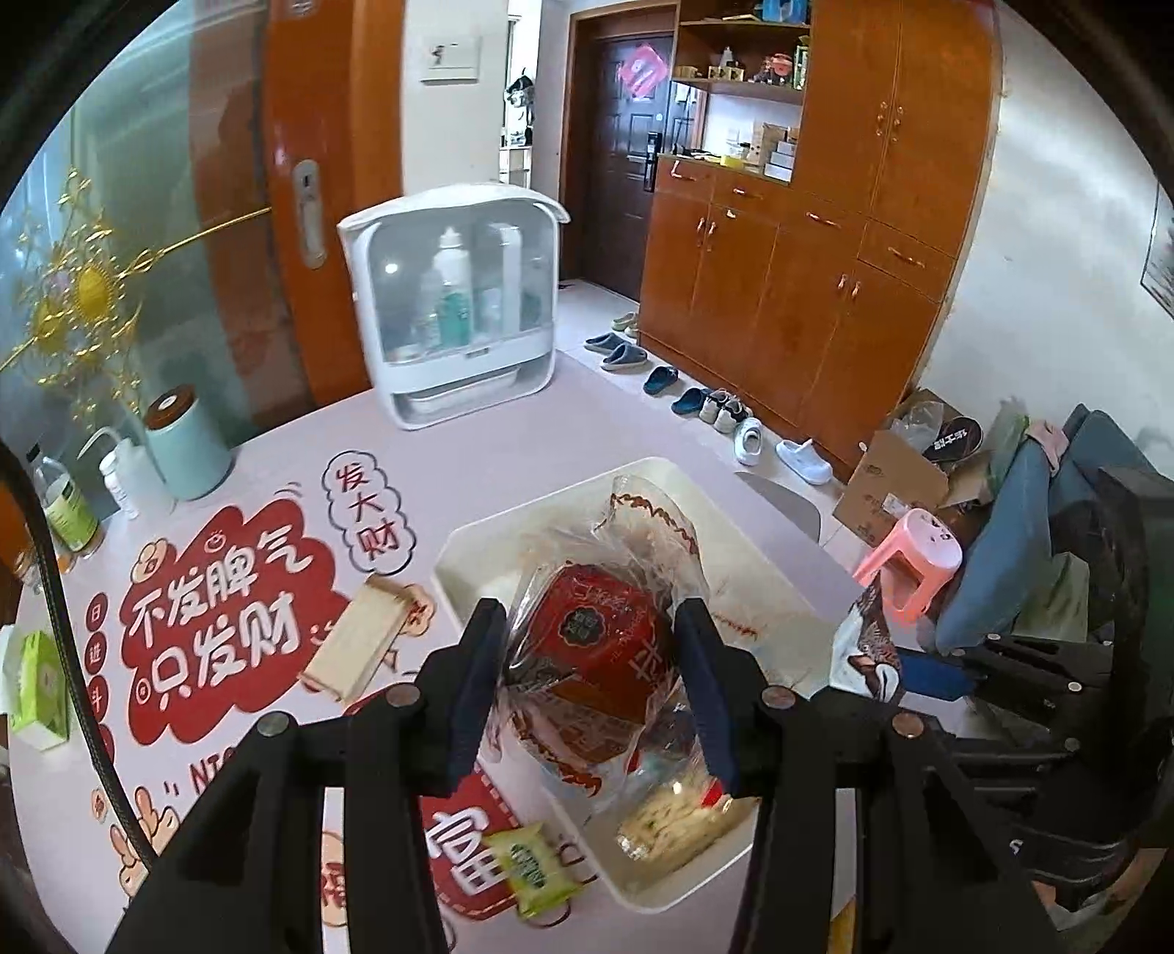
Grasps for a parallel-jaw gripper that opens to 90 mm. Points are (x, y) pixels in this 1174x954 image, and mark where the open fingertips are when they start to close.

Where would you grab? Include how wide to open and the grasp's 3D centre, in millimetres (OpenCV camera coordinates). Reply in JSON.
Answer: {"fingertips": [[331, 623], [392, 658]], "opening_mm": 76, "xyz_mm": [-205, 131, 363]}

